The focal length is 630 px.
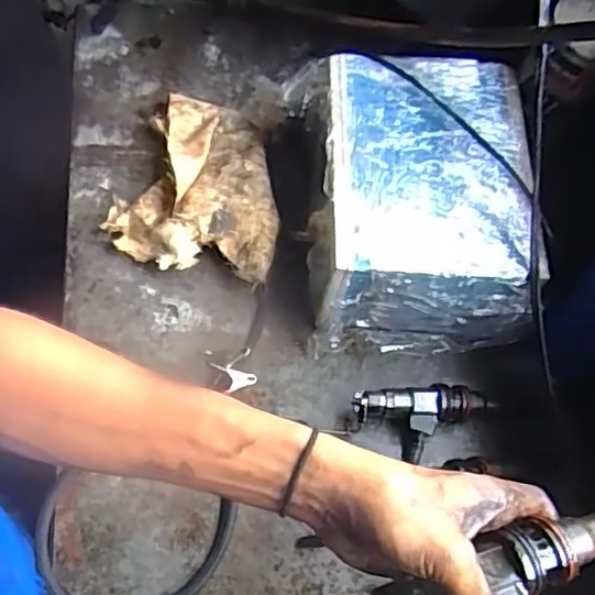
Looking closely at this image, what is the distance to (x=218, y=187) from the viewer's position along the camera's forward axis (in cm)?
69.4

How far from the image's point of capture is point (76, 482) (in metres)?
0.545

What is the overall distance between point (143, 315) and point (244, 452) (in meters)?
0.350

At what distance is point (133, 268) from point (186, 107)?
203mm

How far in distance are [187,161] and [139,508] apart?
376 mm

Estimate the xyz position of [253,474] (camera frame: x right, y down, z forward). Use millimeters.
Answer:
(-25, 97, 329)

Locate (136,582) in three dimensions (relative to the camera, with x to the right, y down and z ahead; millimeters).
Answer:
(-142, 250, 505)

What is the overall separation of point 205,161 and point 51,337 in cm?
40.7

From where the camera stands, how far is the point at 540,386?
612mm

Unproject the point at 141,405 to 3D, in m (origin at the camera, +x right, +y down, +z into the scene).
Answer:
(-0.088, 0.061, 0.337)

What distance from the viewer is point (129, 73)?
805mm

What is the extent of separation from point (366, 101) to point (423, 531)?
0.466m

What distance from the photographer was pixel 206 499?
1.799 feet

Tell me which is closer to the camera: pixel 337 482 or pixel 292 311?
pixel 337 482

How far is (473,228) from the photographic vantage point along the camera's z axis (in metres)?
0.607

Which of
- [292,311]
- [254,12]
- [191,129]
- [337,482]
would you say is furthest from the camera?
[254,12]

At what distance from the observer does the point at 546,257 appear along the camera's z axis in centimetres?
60.2

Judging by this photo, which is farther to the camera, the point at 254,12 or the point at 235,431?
the point at 254,12

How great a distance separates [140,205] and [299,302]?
0.636ft

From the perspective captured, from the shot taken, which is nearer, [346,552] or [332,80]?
[346,552]

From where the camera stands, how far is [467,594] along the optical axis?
0.294 m

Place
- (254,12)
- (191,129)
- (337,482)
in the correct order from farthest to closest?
(254,12) → (191,129) → (337,482)

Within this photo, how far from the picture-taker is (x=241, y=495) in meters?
0.337
